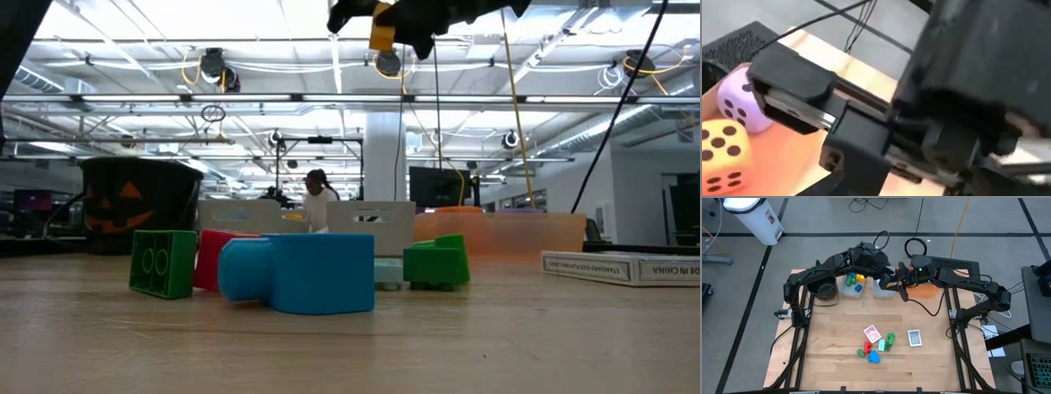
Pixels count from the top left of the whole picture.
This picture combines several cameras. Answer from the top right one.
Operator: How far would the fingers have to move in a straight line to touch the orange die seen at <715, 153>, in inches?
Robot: 13.5
